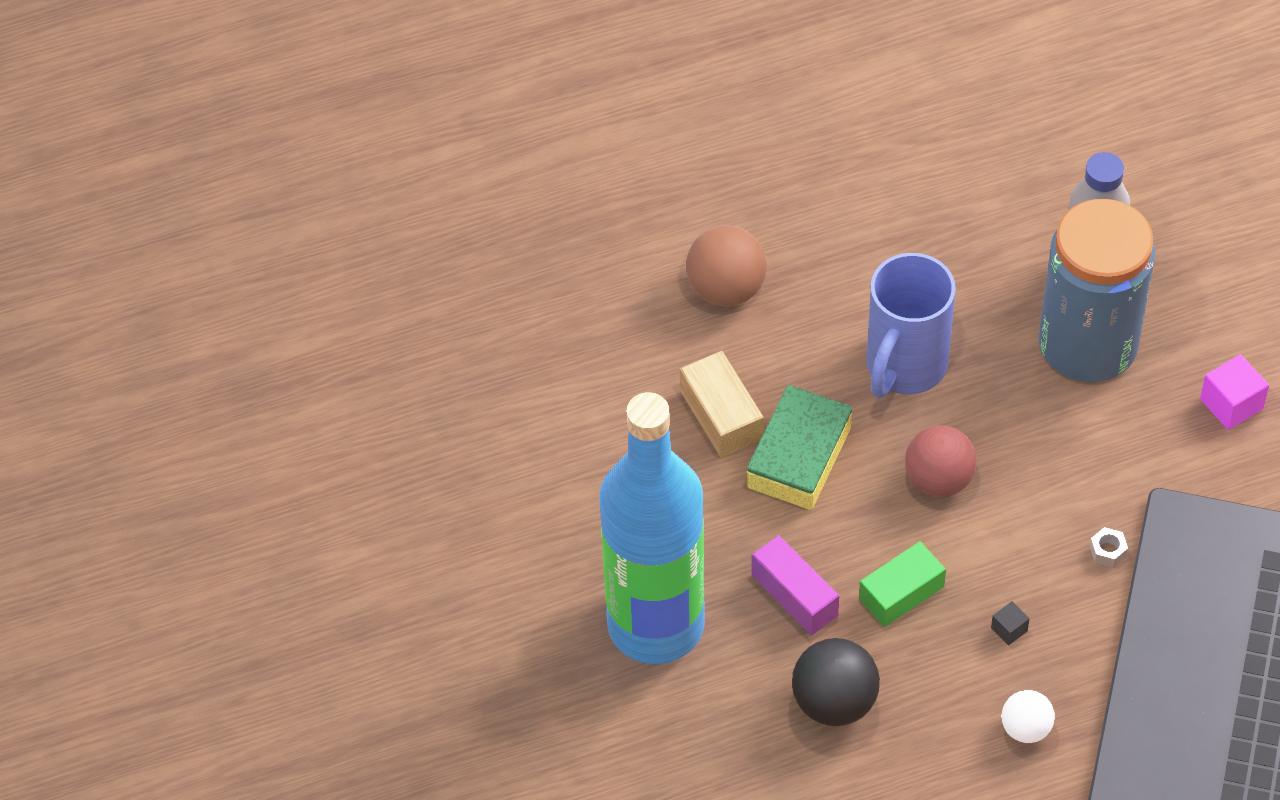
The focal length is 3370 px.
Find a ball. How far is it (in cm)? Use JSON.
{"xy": [726, 266], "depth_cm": 274.0}
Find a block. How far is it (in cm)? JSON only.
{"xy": [795, 585], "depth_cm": 260.5}
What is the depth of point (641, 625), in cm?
256.0
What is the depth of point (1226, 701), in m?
2.565
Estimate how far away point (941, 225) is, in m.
2.832
